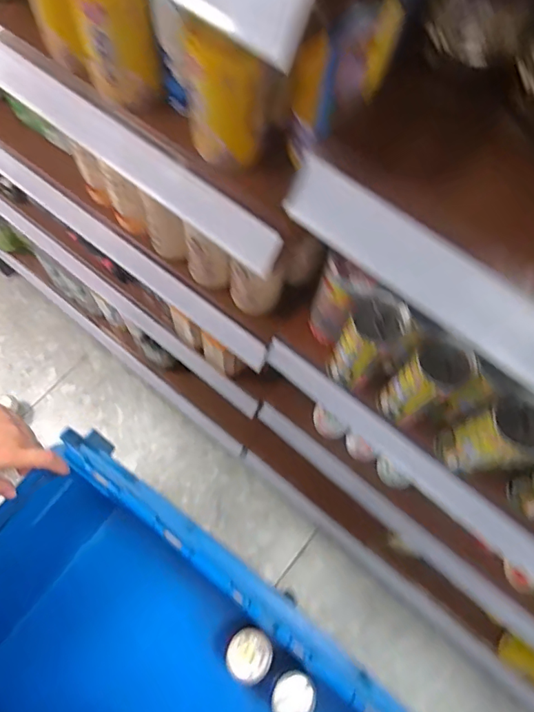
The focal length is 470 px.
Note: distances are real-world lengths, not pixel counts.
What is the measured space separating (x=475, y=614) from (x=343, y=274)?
0.902 m

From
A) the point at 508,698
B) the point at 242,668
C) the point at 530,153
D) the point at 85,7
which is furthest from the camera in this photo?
the point at 508,698

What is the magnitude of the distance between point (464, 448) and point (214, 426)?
0.797 m

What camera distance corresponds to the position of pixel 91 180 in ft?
2.084

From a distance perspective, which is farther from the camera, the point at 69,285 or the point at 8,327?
the point at 8,327

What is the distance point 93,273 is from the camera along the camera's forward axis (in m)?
1.003

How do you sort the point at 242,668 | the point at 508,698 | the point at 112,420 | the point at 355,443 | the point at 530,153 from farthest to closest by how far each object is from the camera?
the point at 112,420
the point at 508,698
the point at 355,443
the point at 242,668
the point at 530,153

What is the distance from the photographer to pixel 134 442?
126.2 cm

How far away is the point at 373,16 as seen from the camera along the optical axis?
0.281 metres

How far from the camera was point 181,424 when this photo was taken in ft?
4.070

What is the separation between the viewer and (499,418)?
1.379 ft

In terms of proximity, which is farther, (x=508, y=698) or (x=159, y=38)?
(x=508, y=698)

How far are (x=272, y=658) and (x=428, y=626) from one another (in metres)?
0.613

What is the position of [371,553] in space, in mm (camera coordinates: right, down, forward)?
(243, 462, 1108)

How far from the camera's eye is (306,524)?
117.1 centimetres

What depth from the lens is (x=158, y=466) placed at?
1243 mm

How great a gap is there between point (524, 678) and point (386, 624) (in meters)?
0.285

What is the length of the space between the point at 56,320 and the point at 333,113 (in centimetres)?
118.8

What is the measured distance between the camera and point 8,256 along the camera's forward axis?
1194 mm

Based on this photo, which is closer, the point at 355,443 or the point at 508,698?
the point at 355,443

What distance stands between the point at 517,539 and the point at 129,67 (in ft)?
2.446

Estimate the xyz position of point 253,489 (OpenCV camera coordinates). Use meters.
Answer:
(-0.034, 0.337, 1.188)

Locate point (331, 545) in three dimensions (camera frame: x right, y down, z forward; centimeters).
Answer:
(15.6, 46.2, 115.3)
